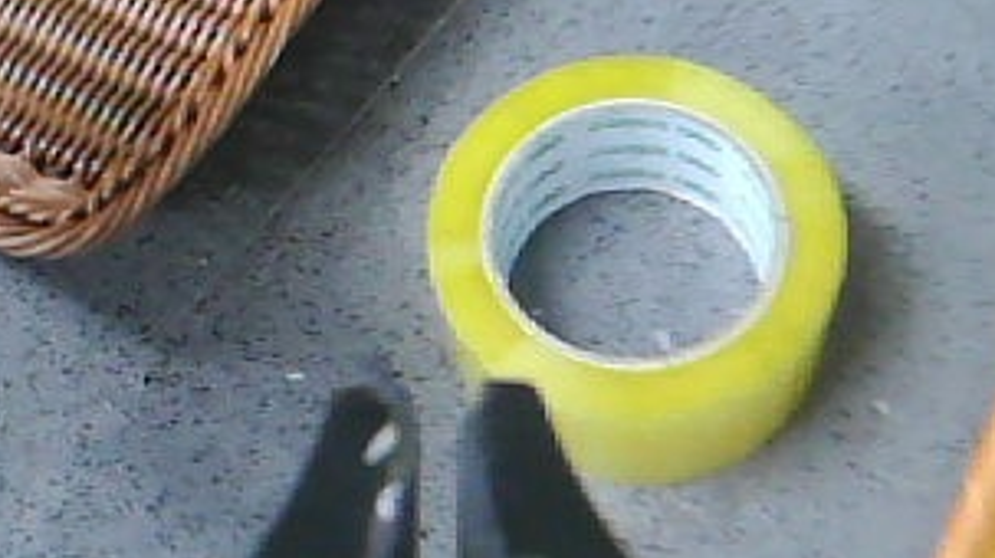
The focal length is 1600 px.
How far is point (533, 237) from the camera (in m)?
0.486
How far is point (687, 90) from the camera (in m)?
0.454
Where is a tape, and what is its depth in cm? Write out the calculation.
Location: (619, 123)
Edge pixels: (481, 118), (804, 393)
Apparent size = sqrt((804 - 481)**2 + (393 - 118)**2) = 424 px
Real size ~ 11.4 cm
Distance from the camera = focal length * real size / apparent size = 1600 * 11.4 / 424 = 43.0 cm
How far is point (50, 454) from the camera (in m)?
0.466
